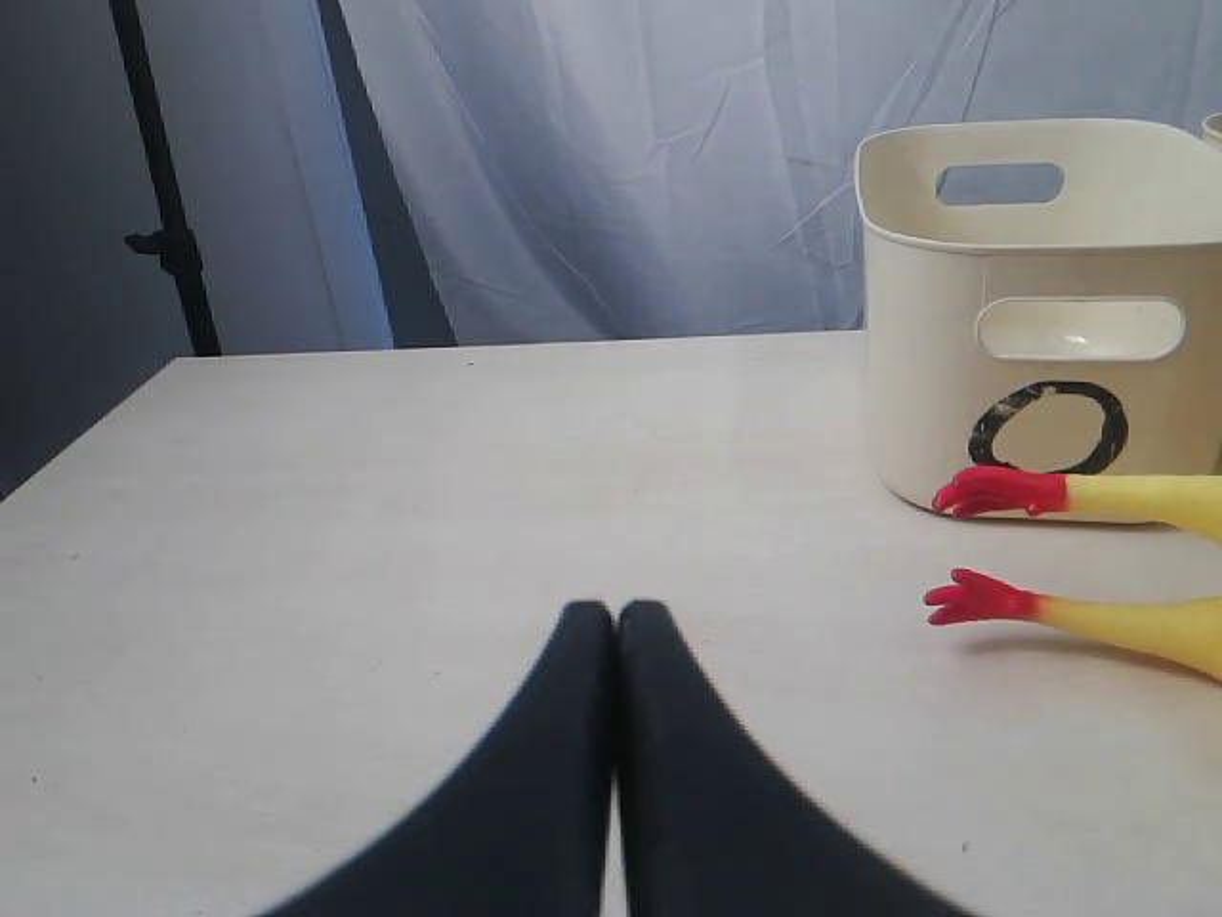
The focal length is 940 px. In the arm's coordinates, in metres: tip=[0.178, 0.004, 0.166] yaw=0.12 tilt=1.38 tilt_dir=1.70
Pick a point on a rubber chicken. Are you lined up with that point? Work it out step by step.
Rubber chicken: pixel (1180, 631)
Where the gripper would land if it went straight down: below the picture
Gap right in the picture ≈ 0.199 m
Gap up in the picture ≈ 0.170 m
Picture right, in the arm's axes = (cos(yaw), sin(yaw)) = (cos(0.12), sin(0.12)) = (0.993, 0.120)
Picture up, in the arm's axes = (-sin(yaw), cos(yaw)) = (-0.120, 0.993)
Move = gap right · picture right + gap up · picture up = 0.199 · (0.993, 0.120) + 0.170 · (-0.120, 0.993) = (0.177, 0.193) m
Goal = tip + move = (0.178, 0.004) + (0.177, 0.193) = (0.355, 0.197) m
Length of the move = √(0.177² + 0.193²) = 0.262 m
Lined up (within 0.02 m)? 0.262 ≥ 0.02, so no
